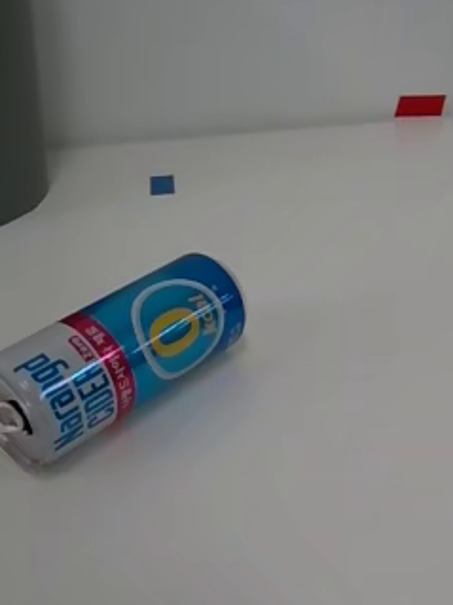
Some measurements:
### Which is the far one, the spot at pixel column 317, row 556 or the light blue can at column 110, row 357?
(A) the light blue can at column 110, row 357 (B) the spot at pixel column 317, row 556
(A) the light blue can at column 110, row 357

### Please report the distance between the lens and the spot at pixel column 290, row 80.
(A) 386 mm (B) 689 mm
(B) 689 mm

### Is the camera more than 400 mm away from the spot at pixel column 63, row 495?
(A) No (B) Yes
(A) No

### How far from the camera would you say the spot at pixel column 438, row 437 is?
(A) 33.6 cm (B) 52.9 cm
(A) 33.6 cm

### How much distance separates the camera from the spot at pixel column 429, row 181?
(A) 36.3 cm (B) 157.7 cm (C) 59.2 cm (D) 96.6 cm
(C) 59.2 cm

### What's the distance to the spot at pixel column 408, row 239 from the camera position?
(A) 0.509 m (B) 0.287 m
(A) 0.509 m

